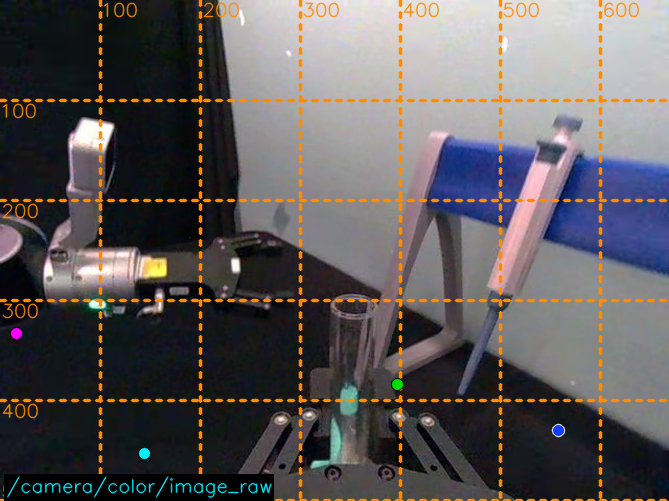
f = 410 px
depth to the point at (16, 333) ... 53 cm.
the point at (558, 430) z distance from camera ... 40 cm.
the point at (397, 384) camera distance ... 46 cm.
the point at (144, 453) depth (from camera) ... 36 cm.
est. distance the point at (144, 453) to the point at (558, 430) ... 39 cm.
